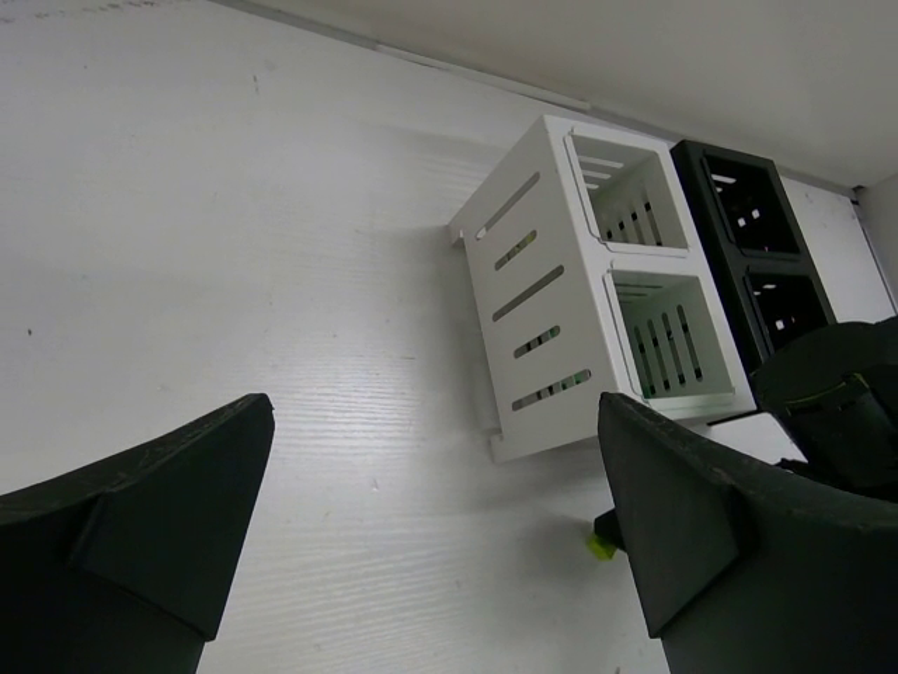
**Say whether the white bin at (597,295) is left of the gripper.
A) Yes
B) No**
B)

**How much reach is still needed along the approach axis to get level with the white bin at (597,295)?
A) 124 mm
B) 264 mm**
A)

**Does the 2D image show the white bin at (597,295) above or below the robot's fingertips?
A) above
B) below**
A)

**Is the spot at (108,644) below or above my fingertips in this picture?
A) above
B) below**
B)

